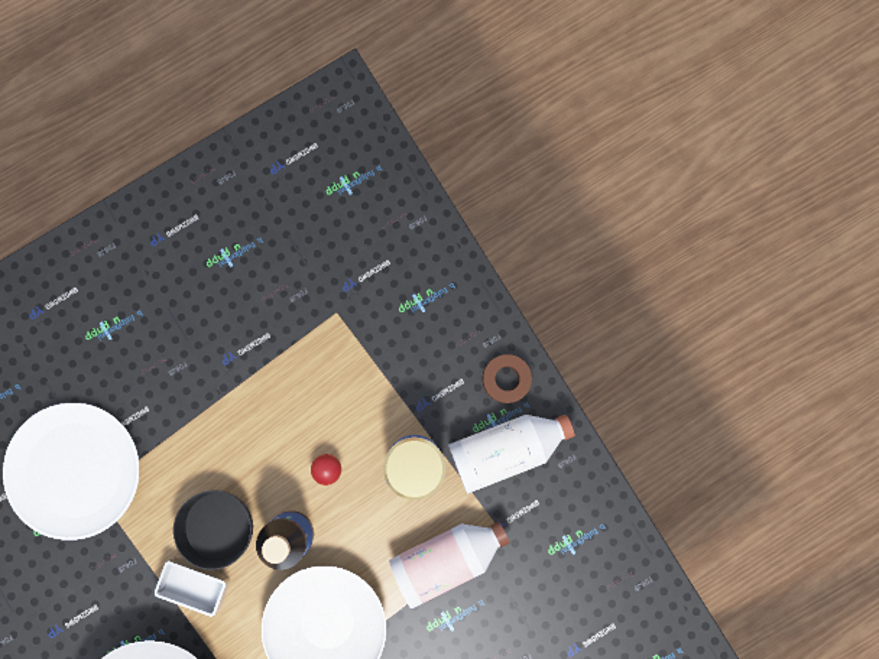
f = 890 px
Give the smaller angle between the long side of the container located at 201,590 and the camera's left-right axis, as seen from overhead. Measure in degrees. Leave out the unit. 20
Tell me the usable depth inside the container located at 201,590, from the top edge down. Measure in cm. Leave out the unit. 3
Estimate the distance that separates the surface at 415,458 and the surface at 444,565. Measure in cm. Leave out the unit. 14
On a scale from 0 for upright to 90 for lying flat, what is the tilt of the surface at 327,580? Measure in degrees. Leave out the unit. 53
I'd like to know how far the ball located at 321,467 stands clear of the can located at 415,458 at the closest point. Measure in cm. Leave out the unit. 6
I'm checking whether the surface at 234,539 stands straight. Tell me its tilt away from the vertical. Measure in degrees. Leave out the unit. 90
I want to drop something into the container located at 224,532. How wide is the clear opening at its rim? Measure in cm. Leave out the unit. 10
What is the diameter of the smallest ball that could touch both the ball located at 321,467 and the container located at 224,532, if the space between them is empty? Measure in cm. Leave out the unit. 9
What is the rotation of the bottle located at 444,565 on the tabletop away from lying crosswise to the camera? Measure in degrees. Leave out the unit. 26
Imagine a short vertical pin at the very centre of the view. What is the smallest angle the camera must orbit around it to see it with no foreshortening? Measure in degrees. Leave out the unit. 85
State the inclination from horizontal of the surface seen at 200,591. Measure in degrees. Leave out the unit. 0
